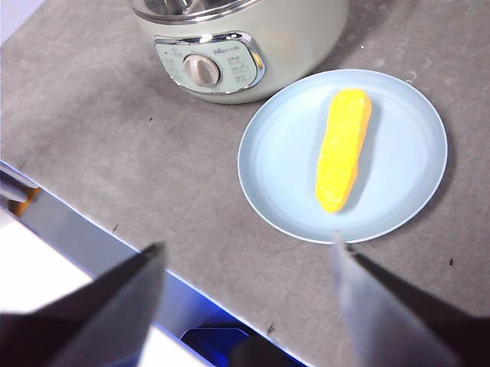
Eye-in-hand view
tcp to the corn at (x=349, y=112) along the approach axis, how far
[inches] Use a full sentence. The approach depth from the fingertips to the corn is about 8.8 inches.
wrist camera: gripper needs up or down to point at the knob? Use a full sentence. In the camera picture, the vertical way to aim at the knob is up.
Check whether the plate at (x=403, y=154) sits less than 24 inches away from the jaw tips. (Y/N) Y
Relative to where the hand is now, is the corn left or right? Use a full sentence. To bring the tool in line with the corn, nudge it right.
